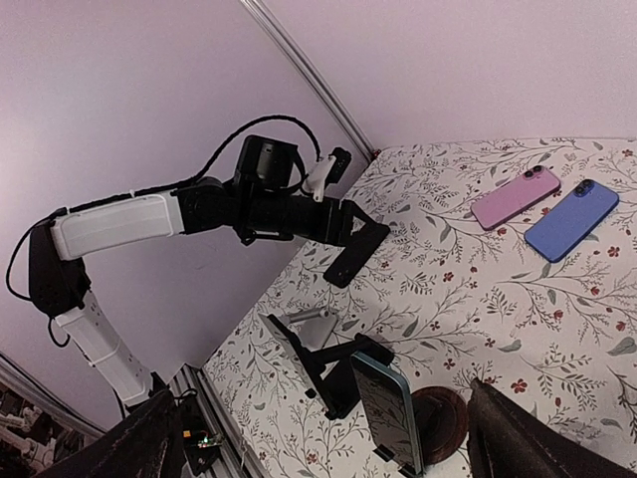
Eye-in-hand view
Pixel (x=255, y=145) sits 41 cm from the camera.
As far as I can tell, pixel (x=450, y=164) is 64 cm from the camera.
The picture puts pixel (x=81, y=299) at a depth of 37 cm.
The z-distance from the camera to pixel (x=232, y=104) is 72 cm.
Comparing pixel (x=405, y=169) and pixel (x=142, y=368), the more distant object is pixel (x=405, y=169).
